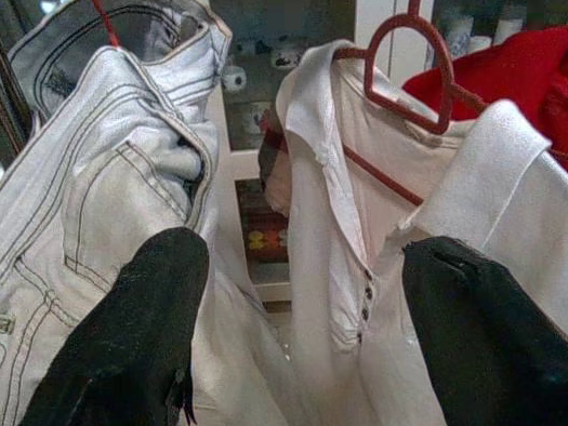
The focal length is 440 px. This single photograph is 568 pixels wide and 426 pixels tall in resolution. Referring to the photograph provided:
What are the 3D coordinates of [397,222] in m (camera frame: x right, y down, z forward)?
(0.080, 0.007, 0.312)

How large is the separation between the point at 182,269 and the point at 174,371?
1.8 cm

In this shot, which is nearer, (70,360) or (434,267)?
(70,360)

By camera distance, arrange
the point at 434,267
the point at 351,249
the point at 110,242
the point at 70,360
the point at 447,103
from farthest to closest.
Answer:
the point at 351,249
the point at 447,103
the point at 110,242
the point at 434,267
the point at 70,360

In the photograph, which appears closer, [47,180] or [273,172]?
[47,180]

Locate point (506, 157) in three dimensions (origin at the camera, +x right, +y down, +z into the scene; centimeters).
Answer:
(11.2, -2.8, 22.3)

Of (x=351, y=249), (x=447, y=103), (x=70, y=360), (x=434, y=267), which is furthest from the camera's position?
(x=351, y=249)

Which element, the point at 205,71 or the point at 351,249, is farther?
the point at 351,249

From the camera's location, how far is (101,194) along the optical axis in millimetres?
202

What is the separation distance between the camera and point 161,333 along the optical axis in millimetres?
67

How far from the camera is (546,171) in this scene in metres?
0.216

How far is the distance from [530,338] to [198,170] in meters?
0.186

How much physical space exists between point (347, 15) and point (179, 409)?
0.785 meters

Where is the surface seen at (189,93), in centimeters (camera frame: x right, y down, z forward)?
(-5.5, -7.0, 26.0)

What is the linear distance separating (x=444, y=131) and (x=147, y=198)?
0.179 metres

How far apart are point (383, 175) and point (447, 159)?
5.3 centimetres

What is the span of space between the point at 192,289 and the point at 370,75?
0.836 feet

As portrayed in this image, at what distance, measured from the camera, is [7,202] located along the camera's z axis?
0.234 m

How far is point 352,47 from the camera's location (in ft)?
1.014

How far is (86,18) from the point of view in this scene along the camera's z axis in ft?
1.044

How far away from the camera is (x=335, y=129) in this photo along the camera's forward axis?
330mm

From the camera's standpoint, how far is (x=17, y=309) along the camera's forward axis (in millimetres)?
233

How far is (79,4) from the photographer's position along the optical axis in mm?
310
